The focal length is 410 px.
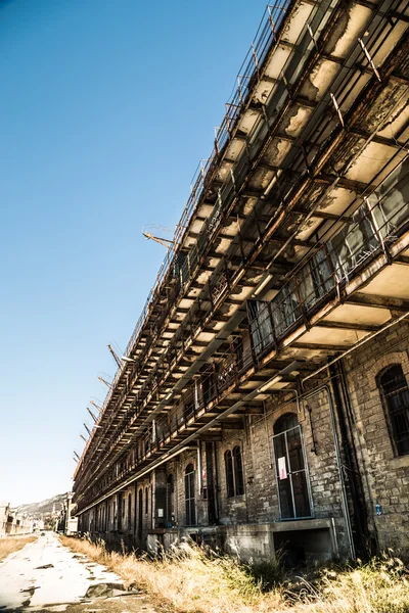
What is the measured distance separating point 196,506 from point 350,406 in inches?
451

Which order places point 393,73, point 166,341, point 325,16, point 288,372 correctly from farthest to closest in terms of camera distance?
point 166,341
point 288,372
point 325,16
point 393,73

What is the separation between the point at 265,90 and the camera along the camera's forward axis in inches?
400

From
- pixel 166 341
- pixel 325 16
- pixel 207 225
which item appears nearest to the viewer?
pixel 325 16

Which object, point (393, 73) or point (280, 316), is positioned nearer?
point (393, 73)

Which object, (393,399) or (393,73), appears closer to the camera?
(393,73)

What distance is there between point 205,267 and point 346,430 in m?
6.56

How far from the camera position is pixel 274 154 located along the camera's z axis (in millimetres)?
10211

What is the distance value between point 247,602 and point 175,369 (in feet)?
33.0

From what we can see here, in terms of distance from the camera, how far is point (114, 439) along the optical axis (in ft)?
106

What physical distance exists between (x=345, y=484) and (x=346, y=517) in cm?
69

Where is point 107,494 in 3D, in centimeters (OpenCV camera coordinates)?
(-916, 1788, 3853)

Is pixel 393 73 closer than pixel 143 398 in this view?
Yes

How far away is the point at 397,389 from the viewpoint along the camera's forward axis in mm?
8758

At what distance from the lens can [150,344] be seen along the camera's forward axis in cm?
1953

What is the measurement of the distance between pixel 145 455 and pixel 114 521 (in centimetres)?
2118

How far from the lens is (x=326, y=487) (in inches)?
408

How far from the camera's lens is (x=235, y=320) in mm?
14492

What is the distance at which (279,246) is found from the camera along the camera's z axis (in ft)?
35.5

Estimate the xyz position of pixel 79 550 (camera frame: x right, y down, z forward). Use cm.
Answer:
(-949, 1847, 3080)

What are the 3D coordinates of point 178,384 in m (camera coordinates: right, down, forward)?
(-1.23, 3.68, 19.14)

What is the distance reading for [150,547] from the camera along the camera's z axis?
68.2 feet

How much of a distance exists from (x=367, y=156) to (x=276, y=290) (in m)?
5.10
